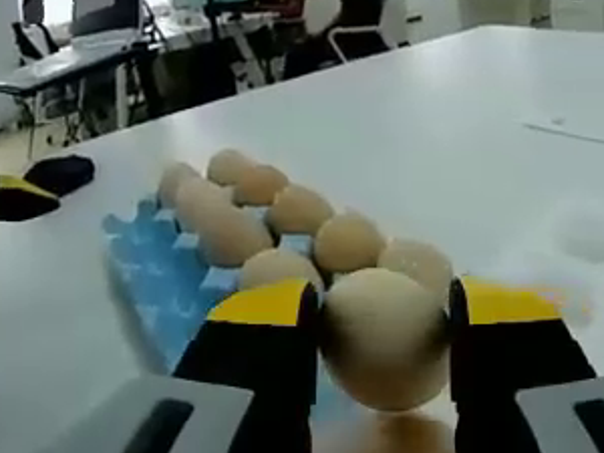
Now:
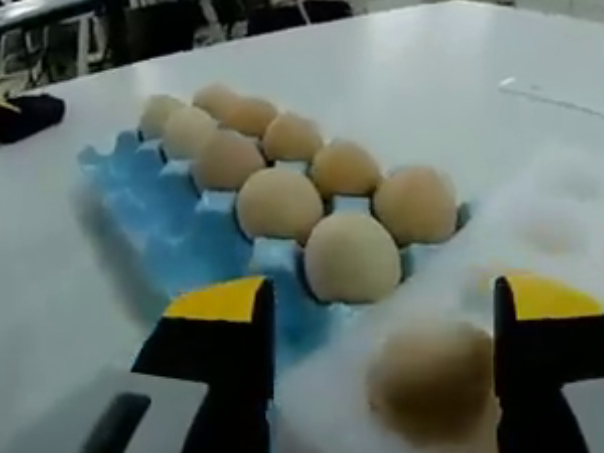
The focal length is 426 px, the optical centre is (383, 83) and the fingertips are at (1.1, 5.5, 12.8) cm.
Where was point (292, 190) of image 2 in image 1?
[292, 270]
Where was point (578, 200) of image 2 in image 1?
[595, 254]
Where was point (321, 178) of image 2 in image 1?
[322, 255]
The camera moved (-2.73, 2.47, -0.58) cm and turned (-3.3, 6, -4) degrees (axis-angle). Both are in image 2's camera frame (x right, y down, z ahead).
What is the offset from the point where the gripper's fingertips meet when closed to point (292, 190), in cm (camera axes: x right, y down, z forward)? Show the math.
In image 1: (292, 270)
Lens distortion: too large to triangulate
Estimated depth ~ 18.4 cm
Right of the camera ~ -4.1 cm
Down from the camera ~ 4.8 cm
From the fingertips = (right, down, depth) - fingertips = (-4.1, 4.8, 18.4) - (1.1, 5.5, 12.8) = (-5.2, -0.7, 5.6) cm
Would the fingertips close on that exact spot? no
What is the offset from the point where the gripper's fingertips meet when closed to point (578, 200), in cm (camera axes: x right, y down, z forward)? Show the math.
In image 1: (595, 254)
Lens distortion: too large to triangulate
Estimated depth ~ 21.0 cm
Right of the camera ~ 10.7 cm
Down from the camera ~ 6.4 cm
From the fingertips = (right, down, depth) - fingertips = (10.7, 6.4, 21.0) - (1.1, 5.5, 12.8) = (9.6, 0.9, 8.2) cm
Would the fingertips close on that exact spot? no
